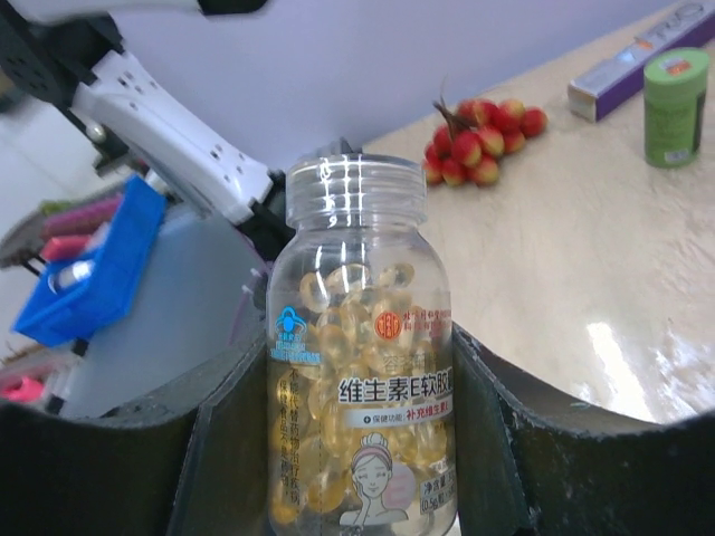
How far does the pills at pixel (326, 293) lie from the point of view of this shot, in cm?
10 centimeters
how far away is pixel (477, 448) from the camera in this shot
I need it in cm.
10 centimeters
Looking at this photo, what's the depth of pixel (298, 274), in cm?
10 centimeters
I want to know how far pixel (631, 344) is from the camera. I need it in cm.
38 centimeters
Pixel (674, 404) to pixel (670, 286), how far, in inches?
4 inches
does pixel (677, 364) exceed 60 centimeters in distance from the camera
No
